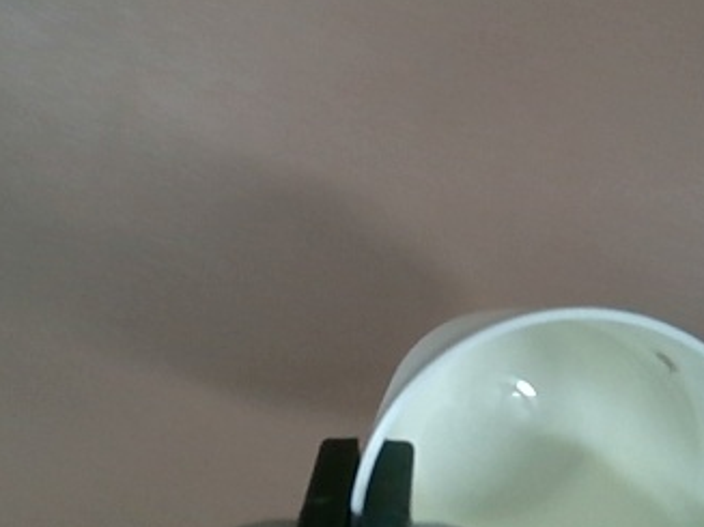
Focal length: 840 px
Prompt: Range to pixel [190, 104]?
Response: 0.278 metres

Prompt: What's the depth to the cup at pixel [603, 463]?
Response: 0.206 metres

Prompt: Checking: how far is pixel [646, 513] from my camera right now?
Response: 0.190 metres

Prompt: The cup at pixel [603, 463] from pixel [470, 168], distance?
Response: 0.106 metres

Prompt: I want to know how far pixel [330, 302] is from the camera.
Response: 0.281 metres

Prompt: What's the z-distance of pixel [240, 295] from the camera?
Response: 0.284 metres

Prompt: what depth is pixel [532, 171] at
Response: 0.269 metres

